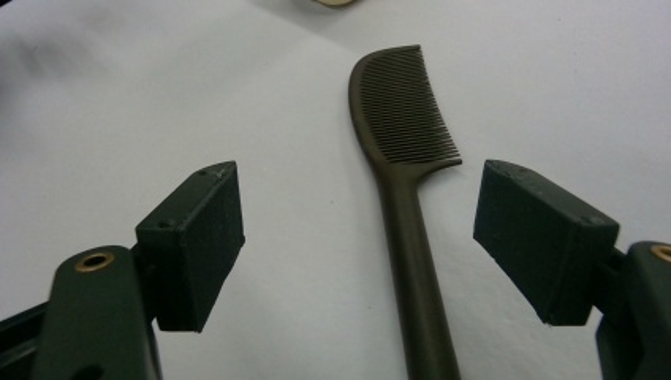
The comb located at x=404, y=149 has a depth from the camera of 18.4 cm.
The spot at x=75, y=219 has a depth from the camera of 22.1 cm.
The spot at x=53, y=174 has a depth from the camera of 24.8 cm.
